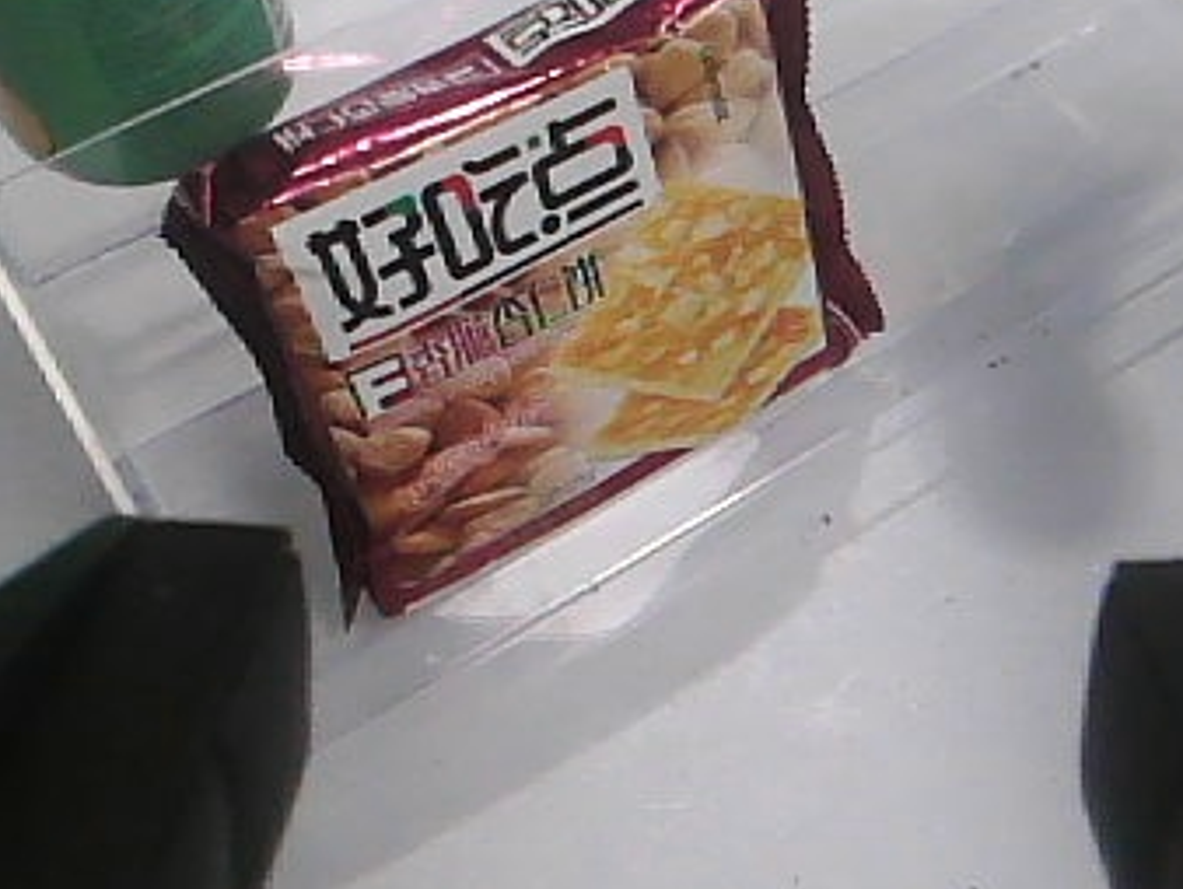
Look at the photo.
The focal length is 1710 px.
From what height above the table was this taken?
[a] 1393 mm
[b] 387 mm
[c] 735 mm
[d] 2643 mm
b
